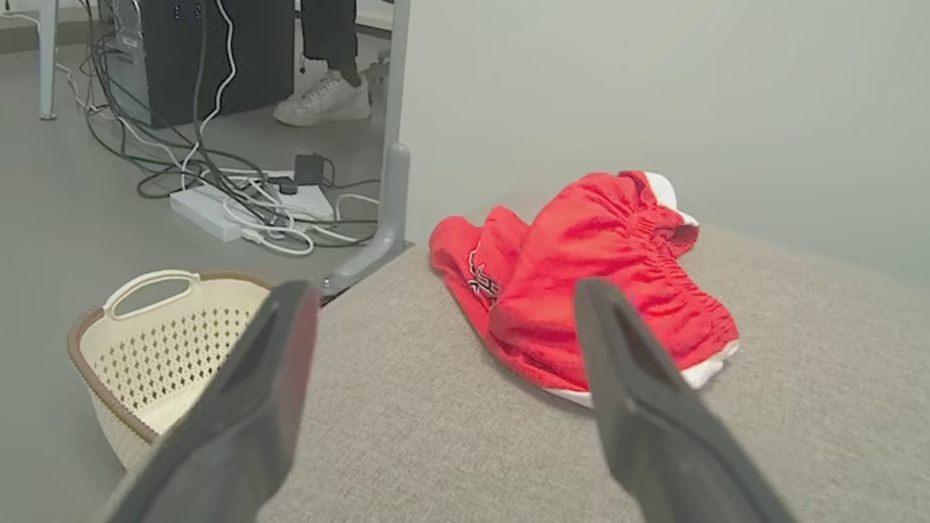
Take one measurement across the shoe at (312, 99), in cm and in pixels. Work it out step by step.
Real size ≈ 28.3 cm
Opposite edges: (278, 104), (369, 93)
Size in pixels = √((369 − 278)² + (104 − 93)²) = 92 px
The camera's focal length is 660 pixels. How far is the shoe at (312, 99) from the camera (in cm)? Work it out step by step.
Distance from the camera = focal length × real size / size in pixels = 660 × 28.3 / 92 = 203.0 cm
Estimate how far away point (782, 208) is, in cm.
79.3
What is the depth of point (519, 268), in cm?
33.6
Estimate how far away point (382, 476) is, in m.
0.274
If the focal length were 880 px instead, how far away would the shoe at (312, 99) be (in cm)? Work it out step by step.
Distance from the camera = focal length × real size / size in pixels = 880 × 28.3 / 92 = 270.7 cm
